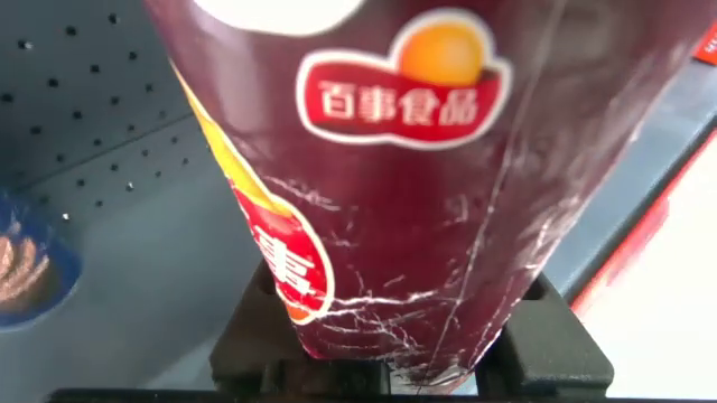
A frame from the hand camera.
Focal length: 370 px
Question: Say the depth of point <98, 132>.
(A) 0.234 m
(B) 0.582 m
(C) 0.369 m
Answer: A

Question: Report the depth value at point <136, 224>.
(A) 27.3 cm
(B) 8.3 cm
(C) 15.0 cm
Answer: A

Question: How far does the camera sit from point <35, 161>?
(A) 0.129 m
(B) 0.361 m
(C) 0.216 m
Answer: C

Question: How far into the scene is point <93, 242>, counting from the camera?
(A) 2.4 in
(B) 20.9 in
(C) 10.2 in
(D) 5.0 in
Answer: C

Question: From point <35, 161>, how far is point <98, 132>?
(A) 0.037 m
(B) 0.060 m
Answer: A

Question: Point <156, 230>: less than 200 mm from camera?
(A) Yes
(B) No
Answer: B

